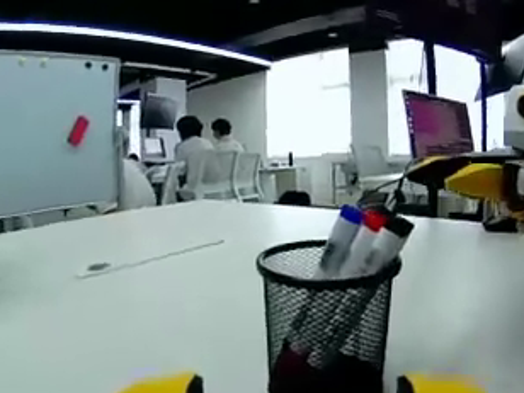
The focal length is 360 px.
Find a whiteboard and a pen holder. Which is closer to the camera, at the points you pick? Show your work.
Whiteboard: pixel (19, 102), depth ~ 95.4 cm
Pen holder: pixel (325, 324), depth ~ 19.0 cm
Comparison: 19.0 < 95.4
Closer to the camera: pen holder
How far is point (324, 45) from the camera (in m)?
5.14
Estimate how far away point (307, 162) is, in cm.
542.8
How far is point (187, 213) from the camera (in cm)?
108.8
